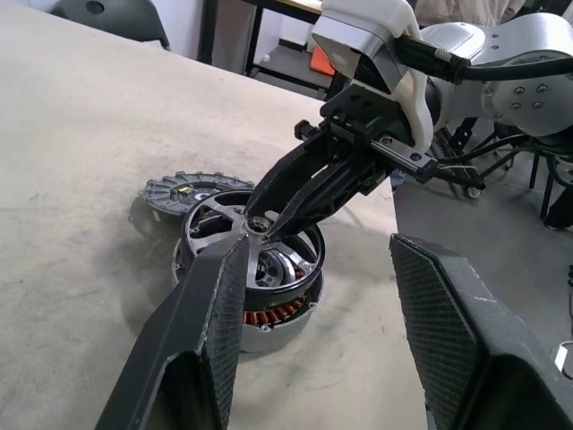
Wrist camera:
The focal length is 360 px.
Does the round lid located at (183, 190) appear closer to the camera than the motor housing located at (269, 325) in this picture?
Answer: no
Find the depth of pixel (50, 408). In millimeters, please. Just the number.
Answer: 142
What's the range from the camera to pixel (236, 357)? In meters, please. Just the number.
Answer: 0.085
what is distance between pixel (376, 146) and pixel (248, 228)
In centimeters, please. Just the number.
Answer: 7.9
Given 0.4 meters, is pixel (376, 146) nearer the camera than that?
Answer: yes
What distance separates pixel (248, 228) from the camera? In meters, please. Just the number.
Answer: 0.188
